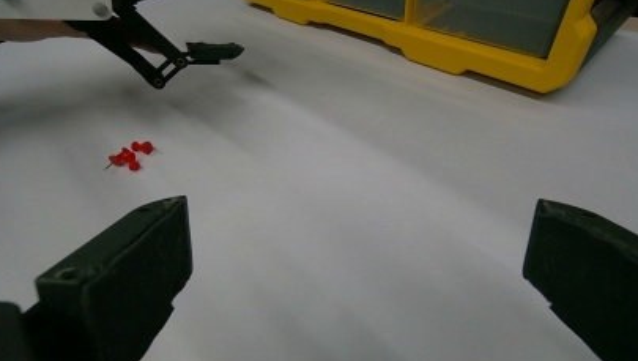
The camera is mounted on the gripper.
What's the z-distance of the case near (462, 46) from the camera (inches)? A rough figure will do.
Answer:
Estimated at 10in.
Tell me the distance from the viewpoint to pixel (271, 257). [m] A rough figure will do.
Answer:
Estimated at 0.18m.
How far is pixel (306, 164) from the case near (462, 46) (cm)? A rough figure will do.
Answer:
It's about 16cm.
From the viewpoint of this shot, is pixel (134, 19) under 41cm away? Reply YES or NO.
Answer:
YES
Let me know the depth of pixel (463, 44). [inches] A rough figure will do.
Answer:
Approximately 10in.
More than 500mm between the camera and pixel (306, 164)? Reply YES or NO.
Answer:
NO
